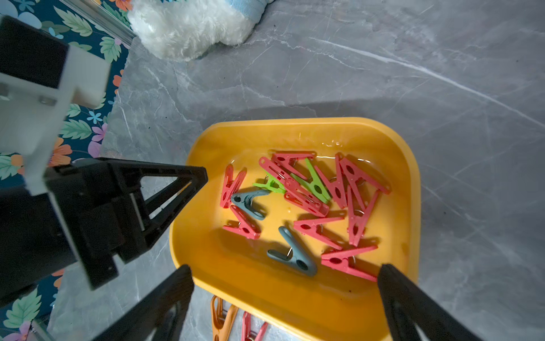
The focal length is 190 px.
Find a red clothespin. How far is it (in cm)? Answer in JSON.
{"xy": [333, 259], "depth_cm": 19.1}
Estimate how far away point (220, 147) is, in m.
0.244
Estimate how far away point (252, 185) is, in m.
0.254
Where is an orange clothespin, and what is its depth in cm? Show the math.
Position in the image: (222, 327)
Opposite edges: (211, 317), (233, 324)
Apparent span = √((233 − 211)² + (324 − 317)²) = 23 px
True span ≈ 2.9 cm
Depth = focal length × true span / apparent span = 190 × 2.9 / 23 = 24.0 cm
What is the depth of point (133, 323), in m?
0.065
